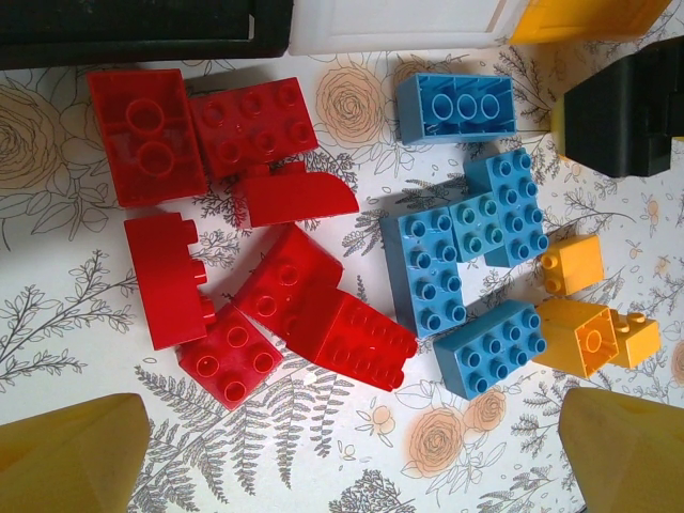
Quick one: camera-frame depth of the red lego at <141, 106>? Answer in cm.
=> 15.4 centimeters
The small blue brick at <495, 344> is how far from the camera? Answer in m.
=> 0.234 meters
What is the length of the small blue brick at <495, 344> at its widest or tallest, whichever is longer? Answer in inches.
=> 2.6 inches
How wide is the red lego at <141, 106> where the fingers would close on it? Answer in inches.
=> 1.2 inches
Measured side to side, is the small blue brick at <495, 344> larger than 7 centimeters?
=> no
